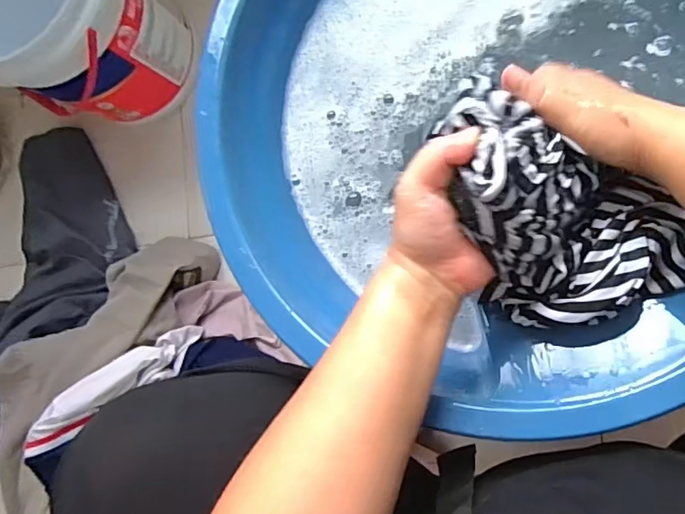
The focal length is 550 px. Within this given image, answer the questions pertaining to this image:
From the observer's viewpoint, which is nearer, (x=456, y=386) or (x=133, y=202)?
(x=456, y=386)

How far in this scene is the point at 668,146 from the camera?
288 mm

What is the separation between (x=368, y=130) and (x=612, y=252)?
0.246 m

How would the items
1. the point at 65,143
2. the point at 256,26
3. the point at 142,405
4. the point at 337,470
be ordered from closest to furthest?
the point at 337,470, the point at 142,405, the point at 256,26, the point at 65,143

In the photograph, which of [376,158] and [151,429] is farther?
[376,158]

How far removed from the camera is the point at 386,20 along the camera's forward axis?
0.494m

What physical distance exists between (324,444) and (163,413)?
0.129 metres

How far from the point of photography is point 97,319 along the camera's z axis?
909mm

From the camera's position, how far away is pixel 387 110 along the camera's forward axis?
1.608 ft

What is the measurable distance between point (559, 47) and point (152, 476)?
17.27 inches

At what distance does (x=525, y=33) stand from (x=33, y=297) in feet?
2.916

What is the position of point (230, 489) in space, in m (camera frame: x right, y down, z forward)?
(-0.058, 0.129, 0.318)

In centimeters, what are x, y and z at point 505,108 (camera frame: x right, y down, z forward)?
(9.8, -8.7, 30.9)

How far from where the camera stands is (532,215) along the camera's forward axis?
1.023 feet

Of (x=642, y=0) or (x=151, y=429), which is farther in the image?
(x=642, y=0)

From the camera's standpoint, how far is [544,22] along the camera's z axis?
437 mm

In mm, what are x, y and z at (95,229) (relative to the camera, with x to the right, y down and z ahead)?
(-384, -42, 997)

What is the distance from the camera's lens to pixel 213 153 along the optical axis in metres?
0.469

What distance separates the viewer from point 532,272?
0.359m

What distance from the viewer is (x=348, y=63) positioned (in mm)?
507

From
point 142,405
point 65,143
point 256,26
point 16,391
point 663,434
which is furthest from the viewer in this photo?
point 65,143

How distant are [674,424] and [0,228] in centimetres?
126.7

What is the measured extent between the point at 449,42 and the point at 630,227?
0.232 metres
